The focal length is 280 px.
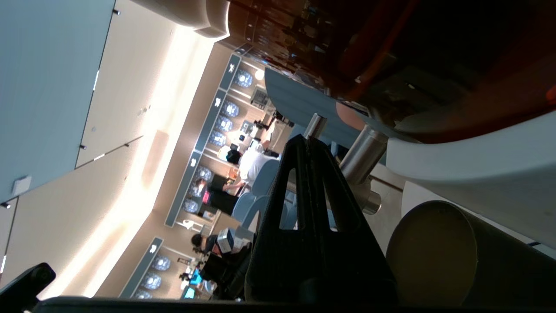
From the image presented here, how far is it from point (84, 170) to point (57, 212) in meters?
0.660

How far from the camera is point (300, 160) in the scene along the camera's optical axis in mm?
108

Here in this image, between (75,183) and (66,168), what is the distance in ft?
1.176

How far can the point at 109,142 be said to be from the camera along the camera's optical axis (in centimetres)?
437.6

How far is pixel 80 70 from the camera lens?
125.31 inches

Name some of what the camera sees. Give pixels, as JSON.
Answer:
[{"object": "steel tap", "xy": [363, 149]}]

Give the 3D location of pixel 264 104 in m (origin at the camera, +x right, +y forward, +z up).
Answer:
(-0.285, 5.202, 0.956)

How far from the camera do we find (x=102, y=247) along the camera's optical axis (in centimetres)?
513.1

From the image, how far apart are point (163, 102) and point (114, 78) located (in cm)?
135.2

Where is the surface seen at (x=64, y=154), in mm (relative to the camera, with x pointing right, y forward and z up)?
(-2771, 3530, 13)

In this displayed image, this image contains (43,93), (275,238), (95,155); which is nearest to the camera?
(275,238)

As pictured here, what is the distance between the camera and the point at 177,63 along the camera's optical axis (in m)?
5.061

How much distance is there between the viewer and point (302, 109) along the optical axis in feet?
3.690

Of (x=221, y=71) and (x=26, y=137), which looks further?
(x=221, y=71)

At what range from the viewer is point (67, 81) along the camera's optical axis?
308.6cm

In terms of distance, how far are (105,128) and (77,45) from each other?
4.670 feet

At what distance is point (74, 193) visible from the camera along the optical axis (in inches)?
156.93

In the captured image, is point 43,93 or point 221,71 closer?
point 43,93
